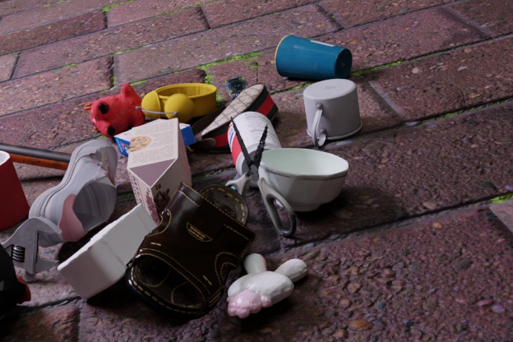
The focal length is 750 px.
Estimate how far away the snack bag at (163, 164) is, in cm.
104.3
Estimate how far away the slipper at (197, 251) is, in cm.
85.5
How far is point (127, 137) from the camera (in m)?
1.208
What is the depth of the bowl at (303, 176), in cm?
97.2
